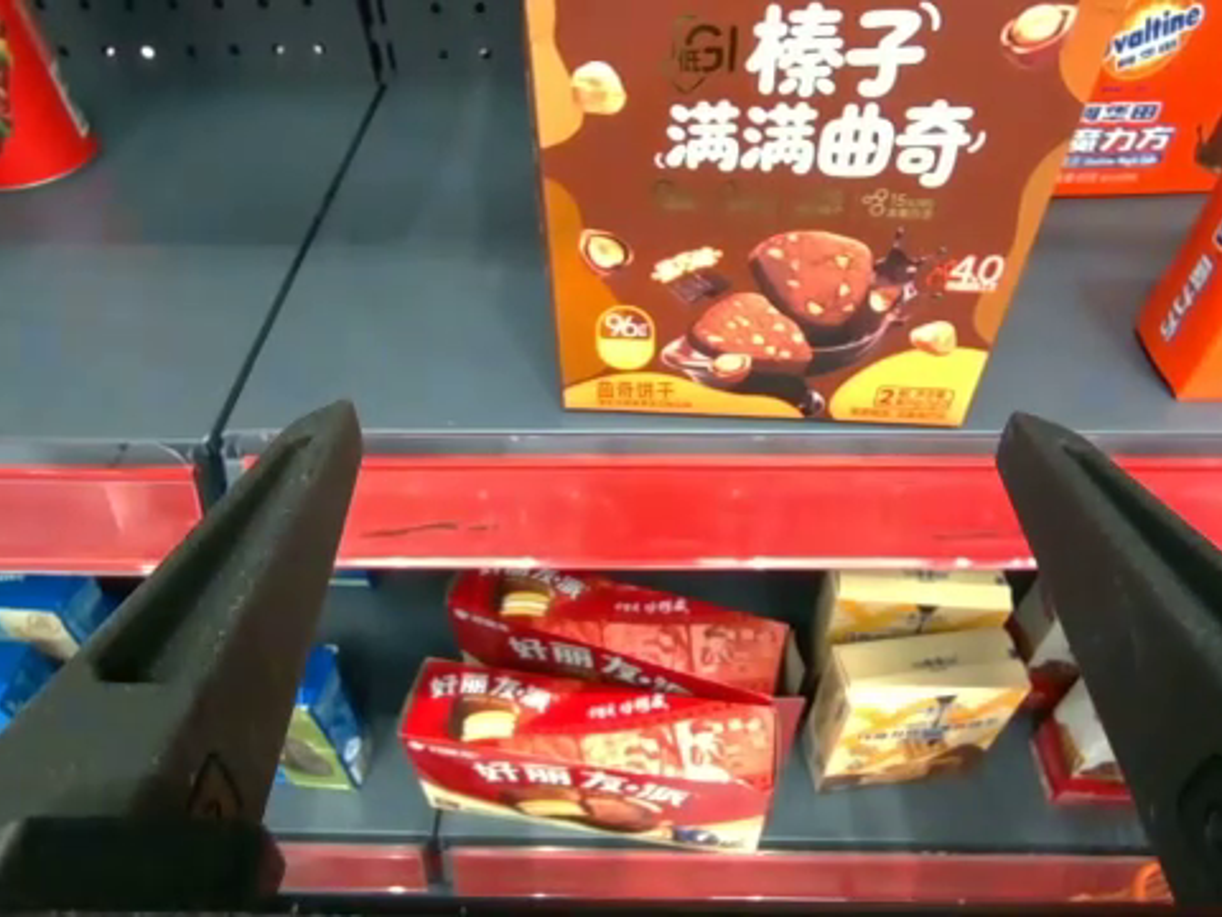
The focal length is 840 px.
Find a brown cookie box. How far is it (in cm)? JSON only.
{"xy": [785, 205], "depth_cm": 21.9}
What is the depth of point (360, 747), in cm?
60.8
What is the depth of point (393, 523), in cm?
29.3
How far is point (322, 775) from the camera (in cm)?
59.8
